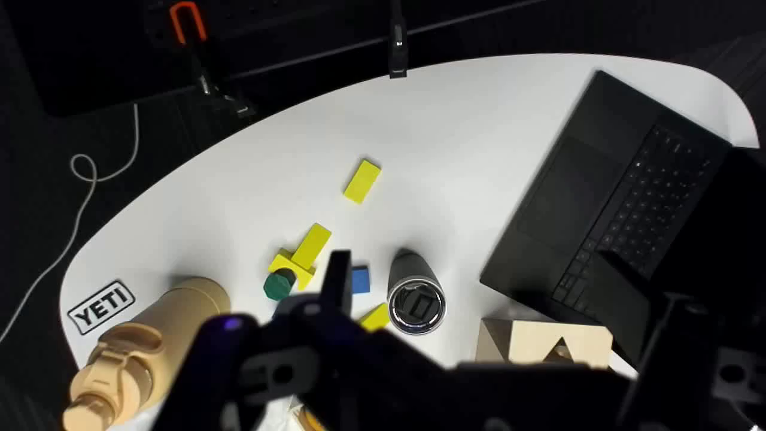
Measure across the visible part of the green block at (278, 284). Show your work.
Real span ≈ 4.9 cm
Edges: (272, 300), (285, 268)
Apparent span = √((285 − 272)² + (300 − 268)²) = 35 px
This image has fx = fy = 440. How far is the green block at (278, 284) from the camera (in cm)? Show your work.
Distance = focal length × real span / apparent span = 440 × 4.9 / 35 = 61.6 cm
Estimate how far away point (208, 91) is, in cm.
46.4
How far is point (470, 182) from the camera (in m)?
0.653
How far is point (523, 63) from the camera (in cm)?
62.4
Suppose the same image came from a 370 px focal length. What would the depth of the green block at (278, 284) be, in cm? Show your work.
Distance = focal length × real span / apparent span = 370 × 4.9 / 35 = 51.8 cm
